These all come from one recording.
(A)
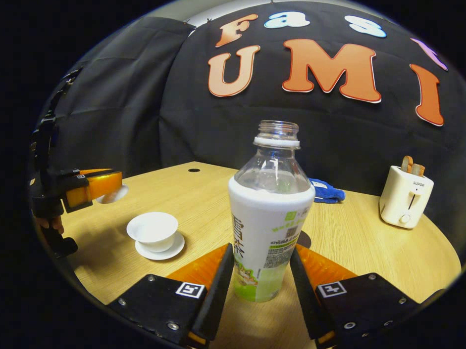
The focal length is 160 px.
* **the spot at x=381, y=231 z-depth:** 23.8 cm.
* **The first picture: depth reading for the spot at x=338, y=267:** 7.9 cm.
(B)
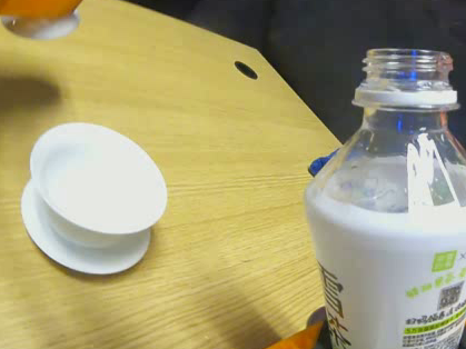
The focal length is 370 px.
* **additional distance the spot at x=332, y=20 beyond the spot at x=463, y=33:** 16.7 cm.
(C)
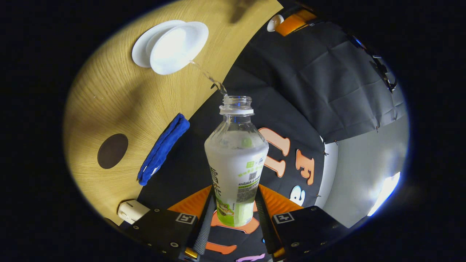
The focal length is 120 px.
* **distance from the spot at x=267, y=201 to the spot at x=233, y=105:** 10.5 cm.
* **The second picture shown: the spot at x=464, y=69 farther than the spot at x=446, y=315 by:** 37.4 cm.
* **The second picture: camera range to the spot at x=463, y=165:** 7.8 cm.
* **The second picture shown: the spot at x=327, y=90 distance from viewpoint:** 65.1 cm.
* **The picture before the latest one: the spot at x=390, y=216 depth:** 7.5 cm.
